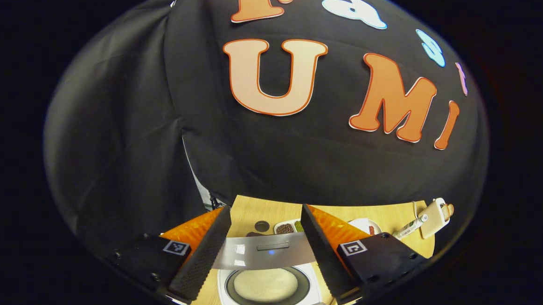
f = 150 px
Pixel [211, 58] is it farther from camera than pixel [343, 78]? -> Yes.
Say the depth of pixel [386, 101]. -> Pixel [386, 101] sits about 368 millimetres away.
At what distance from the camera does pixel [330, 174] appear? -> 607 millimetres or so.
